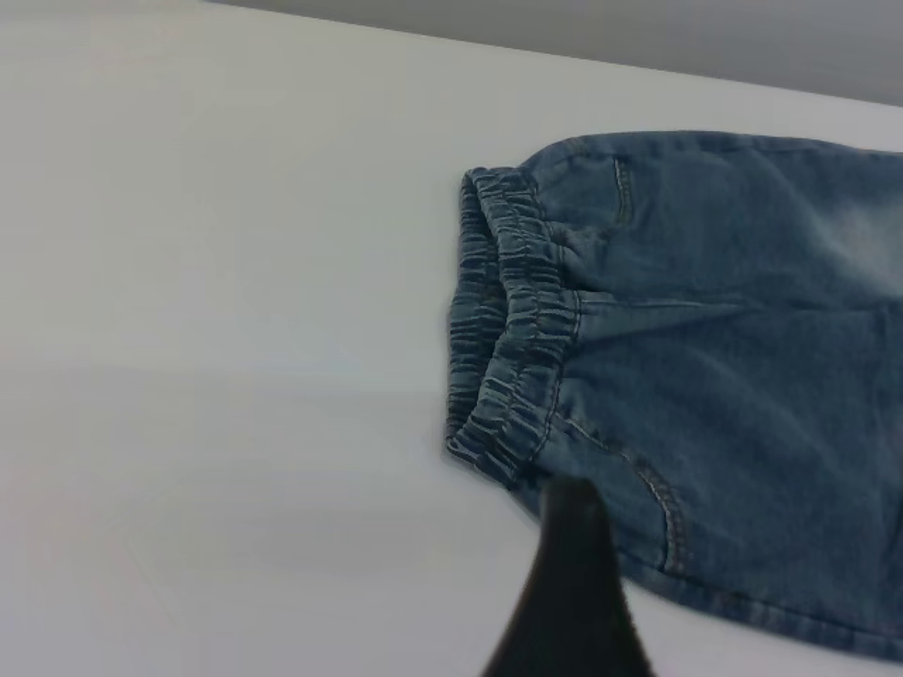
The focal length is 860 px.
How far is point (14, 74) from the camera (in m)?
0.620
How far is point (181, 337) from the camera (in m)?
0.508
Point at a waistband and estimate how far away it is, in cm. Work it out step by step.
Location: (507, 354)
Edges: (451, 322), (576, 333)
Apparent size = sqrt((576 - 451)**2 + (333 - 322)**2) = 125 px
Physical size ~ 7.6 cm
Depth = focal length * physical size / apparent size = 860 * 7.6 / 125 = 52.3 cm
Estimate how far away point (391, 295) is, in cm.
55.1
